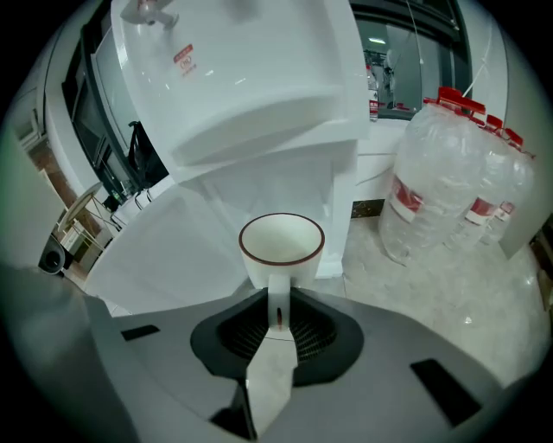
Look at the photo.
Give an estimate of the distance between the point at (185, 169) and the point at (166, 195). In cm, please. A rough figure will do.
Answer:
Taking depth into account, the point at (185, 169) and the point at (166, 195) are 7 cm apart.
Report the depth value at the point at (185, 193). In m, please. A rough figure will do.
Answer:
The point at (185, 193) lies at roughly 0.24 m from the camera.
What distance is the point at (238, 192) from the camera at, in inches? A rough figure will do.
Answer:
The point at (238, 192) lies at roughly 11 in from the camera.
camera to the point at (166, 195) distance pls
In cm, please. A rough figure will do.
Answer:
The camera sees the point at (166, 195) at a depth of 21 cm.
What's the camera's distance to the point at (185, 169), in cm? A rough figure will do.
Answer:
The distance from the camera to the point at (185, 169) is 19 cm.
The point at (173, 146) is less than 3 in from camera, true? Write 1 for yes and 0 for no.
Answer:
0
